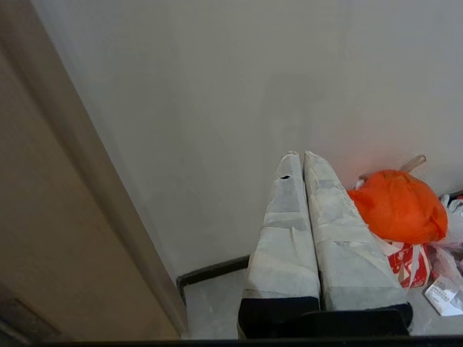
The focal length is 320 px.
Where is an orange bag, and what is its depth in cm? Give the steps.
Location: (402, 212)
Endpoints: (376, 172), (423, 243)
Apparent span = √((423 − 376)² + (243 − 172)²) = 85 px
True span ≈ 19.6 cm
Distance = focal length × true span ÷ apparent span = 320 × 19.6 ÷ 85 = 73.8 cm
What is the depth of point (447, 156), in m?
0.907
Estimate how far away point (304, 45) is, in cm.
54.6
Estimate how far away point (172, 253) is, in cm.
80.1
